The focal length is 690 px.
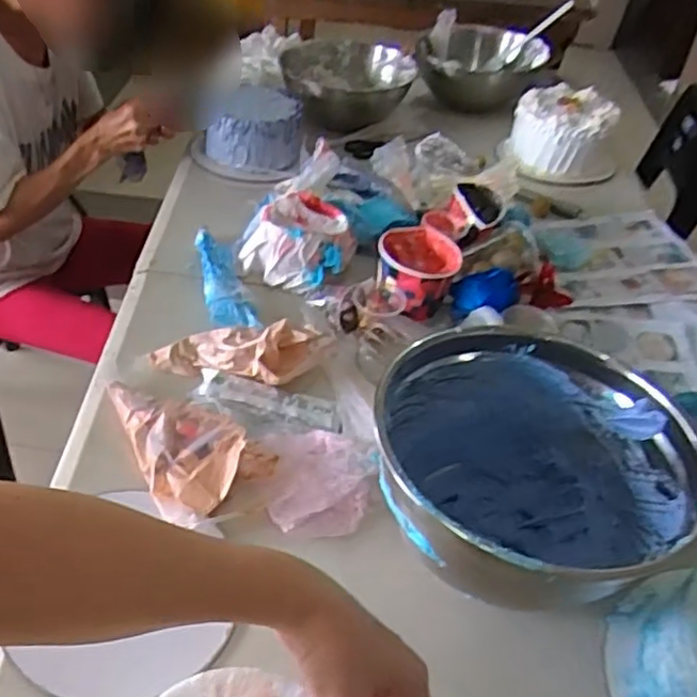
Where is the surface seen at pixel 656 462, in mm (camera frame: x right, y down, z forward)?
(252, 97, 606)

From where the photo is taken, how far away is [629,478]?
628mm

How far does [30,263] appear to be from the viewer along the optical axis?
1199 mm

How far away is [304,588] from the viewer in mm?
381

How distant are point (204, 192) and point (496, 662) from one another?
2.544ft

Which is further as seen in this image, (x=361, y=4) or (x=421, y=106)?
(x=361, y=4)

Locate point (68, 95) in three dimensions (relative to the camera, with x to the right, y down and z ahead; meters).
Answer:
(-0.481, -0.431, 1.173)

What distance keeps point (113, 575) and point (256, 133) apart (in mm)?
843

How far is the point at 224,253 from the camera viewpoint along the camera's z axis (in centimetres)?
89.1

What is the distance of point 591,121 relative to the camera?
113.0 centimetres

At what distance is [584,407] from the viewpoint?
0.658 metres

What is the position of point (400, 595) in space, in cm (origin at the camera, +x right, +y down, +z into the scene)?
(4.3, 20.8, 57.7)

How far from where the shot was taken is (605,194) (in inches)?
46.83

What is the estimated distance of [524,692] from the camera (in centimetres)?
53.6

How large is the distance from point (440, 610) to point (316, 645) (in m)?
0.222

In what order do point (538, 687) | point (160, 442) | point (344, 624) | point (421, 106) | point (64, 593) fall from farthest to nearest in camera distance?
1. point (421, 106)
2. point (160, 442)
3. point (538, 687)
4. point (344, 624)
5. point (64, 593)

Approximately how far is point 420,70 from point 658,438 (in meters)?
0.902

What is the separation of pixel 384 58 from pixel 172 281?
2.094 feet

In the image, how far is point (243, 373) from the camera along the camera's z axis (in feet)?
2.404

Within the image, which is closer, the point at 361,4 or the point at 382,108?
the point at 382,108

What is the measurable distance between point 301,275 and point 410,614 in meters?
0.433

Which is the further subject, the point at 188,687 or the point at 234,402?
the point at 234,402

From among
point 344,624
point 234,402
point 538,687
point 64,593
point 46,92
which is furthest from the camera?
point 46,92
